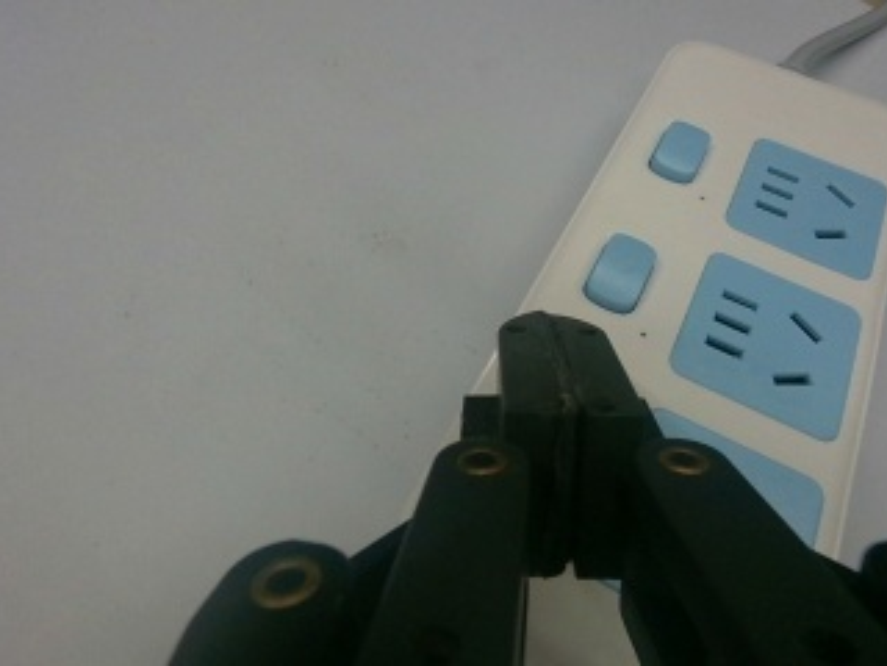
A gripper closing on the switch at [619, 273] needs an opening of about 0.5 inches.
